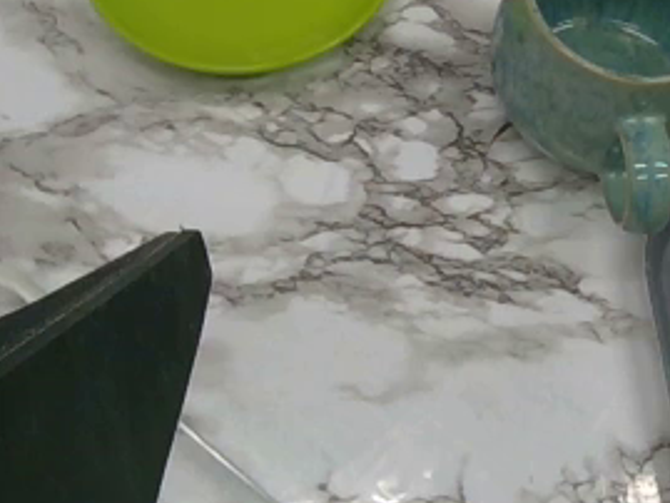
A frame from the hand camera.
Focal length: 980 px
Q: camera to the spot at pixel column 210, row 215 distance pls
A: 43.9 centimeters
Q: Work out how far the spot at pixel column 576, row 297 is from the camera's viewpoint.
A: 41.5 centimeters
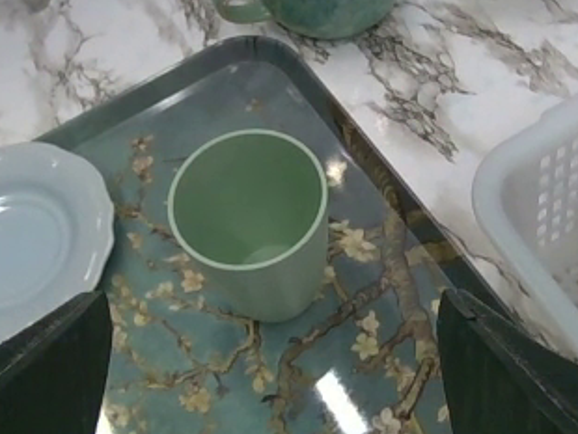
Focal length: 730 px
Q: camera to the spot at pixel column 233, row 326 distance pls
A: 43.7 centimeters
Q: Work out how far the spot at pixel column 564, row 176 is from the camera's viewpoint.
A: 38.7 centimeters
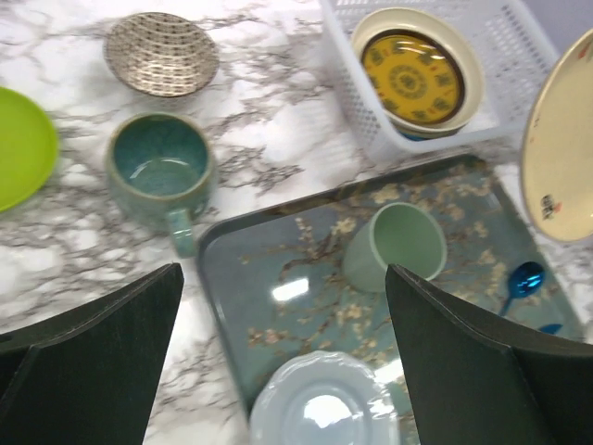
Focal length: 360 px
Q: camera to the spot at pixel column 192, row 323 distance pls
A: 36.5 centimeters
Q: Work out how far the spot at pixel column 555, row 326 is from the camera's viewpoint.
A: 47.9 centimeters
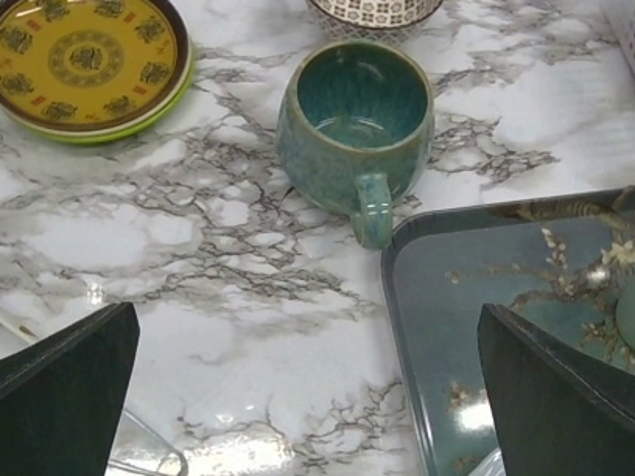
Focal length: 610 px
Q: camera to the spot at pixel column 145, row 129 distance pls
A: 46.5 centimeters
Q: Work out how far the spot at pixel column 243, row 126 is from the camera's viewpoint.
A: 47.1 centimeters
